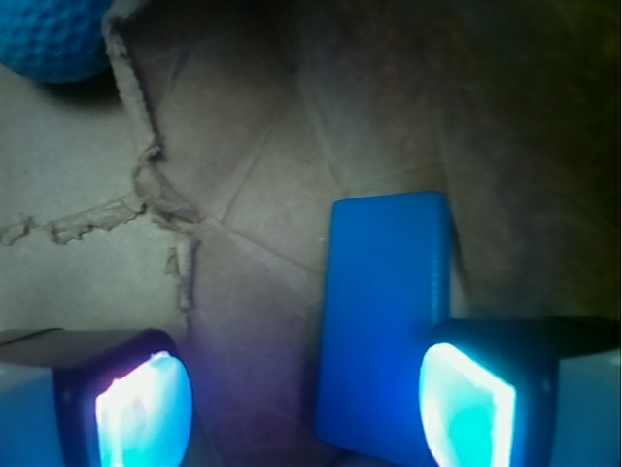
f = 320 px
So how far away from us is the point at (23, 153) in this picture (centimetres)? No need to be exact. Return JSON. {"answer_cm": 9}
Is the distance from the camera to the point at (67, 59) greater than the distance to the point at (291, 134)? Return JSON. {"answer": false}
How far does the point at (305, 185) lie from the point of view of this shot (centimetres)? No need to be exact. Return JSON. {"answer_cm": 11}
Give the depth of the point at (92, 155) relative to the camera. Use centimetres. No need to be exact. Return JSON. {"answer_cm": 10}
